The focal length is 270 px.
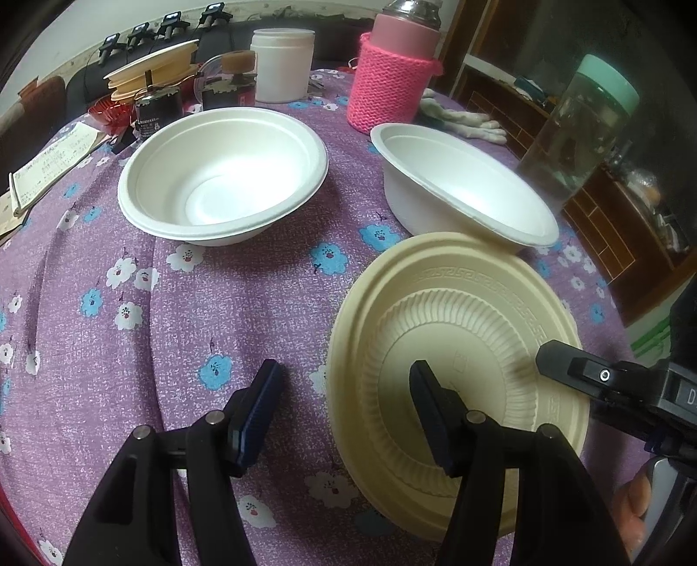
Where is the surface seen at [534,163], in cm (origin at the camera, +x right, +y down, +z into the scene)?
(17.5, -12.1, 18.1)

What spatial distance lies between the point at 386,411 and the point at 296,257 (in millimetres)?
98

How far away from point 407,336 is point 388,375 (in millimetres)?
25

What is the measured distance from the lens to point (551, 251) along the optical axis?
0.226 metres

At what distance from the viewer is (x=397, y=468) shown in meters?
0.100

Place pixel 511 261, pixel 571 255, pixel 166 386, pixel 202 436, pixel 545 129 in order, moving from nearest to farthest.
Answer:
pixel 202 436 < pixel 166 386 < pixel 511 261 < pixel 545 129 < pixel 571 255

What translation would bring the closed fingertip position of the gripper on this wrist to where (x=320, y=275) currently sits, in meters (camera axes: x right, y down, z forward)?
(-0.014, -0.045, 0.021)

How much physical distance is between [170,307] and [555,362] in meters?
0.198

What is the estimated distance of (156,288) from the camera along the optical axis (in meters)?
0.126

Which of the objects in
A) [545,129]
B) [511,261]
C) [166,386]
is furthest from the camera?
[545,129]

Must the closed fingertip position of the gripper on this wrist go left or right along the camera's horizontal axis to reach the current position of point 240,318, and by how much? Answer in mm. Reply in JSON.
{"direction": "left", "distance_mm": 53}

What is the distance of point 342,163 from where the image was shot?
212 millimetres

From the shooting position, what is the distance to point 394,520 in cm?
6.4

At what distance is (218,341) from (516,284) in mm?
163

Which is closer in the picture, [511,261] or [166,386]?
[166,386]

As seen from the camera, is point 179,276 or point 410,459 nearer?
point 410,459

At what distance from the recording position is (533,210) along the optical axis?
0.541ft

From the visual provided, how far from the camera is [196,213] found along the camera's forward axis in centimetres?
15.5

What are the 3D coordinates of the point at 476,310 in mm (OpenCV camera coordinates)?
(79, 10, 148)

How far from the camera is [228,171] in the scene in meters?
0.173

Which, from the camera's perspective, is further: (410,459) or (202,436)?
(410,459)

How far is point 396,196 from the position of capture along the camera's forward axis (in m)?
0.153

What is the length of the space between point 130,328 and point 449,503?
17.7cm

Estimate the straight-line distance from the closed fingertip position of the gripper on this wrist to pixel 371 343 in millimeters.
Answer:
18

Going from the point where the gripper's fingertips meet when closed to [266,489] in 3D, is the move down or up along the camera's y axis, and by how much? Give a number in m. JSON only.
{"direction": "down", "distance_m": 0.049}

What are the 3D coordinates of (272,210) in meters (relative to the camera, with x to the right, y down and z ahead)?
(-0.034, -0.039, 0.118)

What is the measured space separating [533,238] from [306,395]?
140 millimetres
